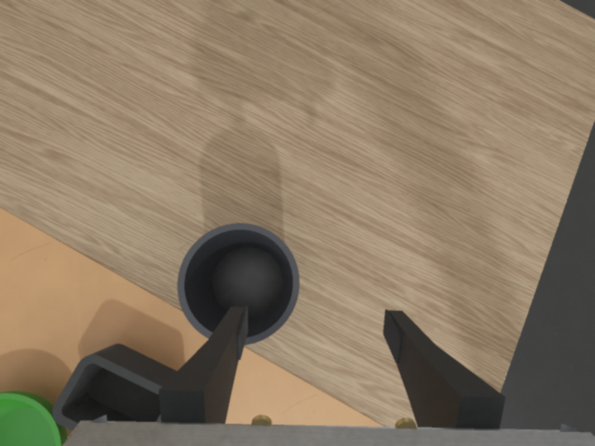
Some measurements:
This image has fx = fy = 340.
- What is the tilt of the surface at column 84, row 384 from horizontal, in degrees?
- 90 deg.
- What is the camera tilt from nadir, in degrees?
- 11 deg.
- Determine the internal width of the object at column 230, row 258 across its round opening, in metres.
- 0.069m.
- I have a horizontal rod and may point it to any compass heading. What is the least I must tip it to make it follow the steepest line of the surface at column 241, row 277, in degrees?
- 0 deg.
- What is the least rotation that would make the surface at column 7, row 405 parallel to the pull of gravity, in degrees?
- 43 deg.
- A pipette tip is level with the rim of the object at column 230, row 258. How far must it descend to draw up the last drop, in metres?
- 0.122m.
